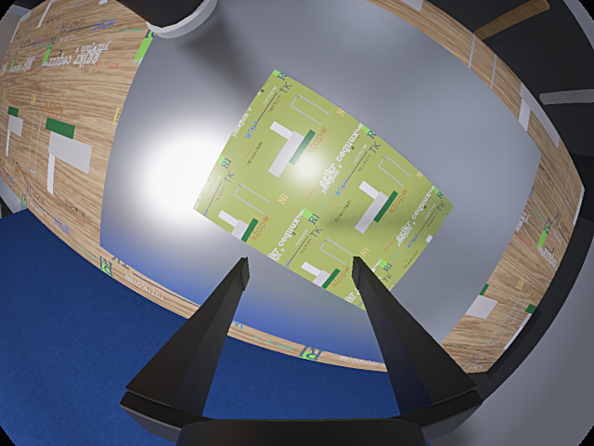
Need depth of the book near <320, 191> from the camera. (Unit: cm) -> Looks like 21.0 centimeters.
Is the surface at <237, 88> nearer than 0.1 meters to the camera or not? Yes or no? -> No.
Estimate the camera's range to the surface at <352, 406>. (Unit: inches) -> 18.8 inches, roughly.
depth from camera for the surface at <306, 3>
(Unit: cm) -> About 16.0 centimeters from the camera.
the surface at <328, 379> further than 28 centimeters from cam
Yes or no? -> Yes.
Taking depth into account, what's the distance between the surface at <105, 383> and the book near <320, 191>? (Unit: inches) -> 23.2 inches or so.
